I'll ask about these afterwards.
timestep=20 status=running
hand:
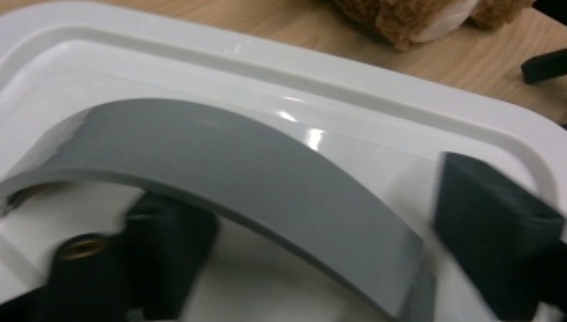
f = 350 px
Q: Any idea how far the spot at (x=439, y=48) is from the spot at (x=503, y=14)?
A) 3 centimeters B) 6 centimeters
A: B
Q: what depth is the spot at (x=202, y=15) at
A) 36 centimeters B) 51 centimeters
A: A
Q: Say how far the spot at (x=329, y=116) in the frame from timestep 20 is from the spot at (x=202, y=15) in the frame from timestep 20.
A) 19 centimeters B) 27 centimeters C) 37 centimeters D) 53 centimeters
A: B
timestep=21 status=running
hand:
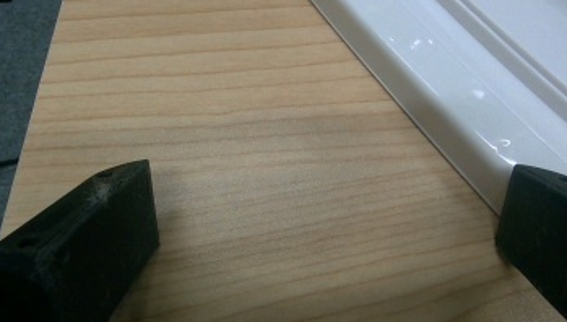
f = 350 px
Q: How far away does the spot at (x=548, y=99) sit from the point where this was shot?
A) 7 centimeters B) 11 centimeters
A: B
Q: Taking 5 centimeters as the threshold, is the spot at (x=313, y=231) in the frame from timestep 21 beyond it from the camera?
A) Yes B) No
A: A
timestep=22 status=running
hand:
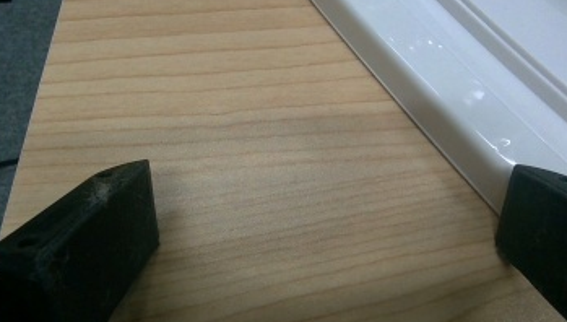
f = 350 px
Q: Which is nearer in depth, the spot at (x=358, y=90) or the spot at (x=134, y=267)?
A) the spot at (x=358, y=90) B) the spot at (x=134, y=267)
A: B
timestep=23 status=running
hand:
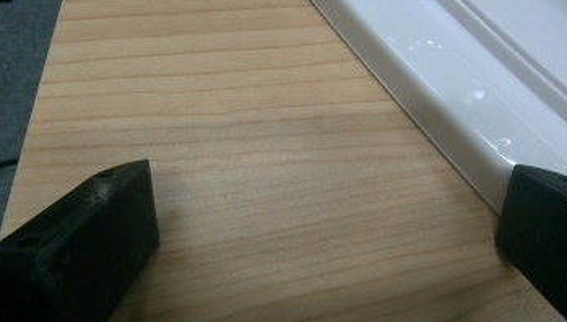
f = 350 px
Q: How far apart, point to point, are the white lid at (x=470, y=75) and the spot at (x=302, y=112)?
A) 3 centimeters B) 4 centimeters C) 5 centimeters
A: C
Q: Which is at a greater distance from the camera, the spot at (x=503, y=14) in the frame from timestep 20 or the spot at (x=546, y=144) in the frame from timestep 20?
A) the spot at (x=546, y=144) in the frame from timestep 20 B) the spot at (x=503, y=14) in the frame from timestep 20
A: B
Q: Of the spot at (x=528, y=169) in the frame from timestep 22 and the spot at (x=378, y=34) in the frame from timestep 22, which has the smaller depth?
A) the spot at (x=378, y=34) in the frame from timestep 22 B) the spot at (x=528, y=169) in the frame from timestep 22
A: B
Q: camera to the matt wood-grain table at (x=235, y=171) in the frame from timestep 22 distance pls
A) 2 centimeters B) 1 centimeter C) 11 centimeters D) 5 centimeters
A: C
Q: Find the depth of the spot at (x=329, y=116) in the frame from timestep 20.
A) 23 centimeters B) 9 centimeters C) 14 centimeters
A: C
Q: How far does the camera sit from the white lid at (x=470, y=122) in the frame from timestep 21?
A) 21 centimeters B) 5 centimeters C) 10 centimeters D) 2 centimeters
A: C
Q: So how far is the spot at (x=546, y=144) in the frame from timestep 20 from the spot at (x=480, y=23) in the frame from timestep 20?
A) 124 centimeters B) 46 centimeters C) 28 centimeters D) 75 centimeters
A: C
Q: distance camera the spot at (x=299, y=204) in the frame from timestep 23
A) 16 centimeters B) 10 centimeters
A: B
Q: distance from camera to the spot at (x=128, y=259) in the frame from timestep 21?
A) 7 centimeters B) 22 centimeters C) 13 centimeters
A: A
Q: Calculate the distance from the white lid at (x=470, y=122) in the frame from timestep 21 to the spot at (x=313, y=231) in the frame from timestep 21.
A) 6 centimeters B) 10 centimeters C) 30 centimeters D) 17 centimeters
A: A
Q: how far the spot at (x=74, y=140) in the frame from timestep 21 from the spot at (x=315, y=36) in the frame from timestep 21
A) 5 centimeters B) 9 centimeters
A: B
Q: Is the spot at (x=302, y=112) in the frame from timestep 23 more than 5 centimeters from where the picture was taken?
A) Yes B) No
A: A
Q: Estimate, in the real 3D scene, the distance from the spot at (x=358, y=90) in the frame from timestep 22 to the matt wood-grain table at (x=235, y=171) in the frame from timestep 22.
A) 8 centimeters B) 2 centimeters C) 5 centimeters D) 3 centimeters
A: C
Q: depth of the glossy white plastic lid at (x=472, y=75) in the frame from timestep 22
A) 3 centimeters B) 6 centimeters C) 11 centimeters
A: C
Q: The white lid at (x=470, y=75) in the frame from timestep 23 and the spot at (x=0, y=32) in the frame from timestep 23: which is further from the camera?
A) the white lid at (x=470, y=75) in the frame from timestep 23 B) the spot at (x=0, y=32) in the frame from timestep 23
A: B
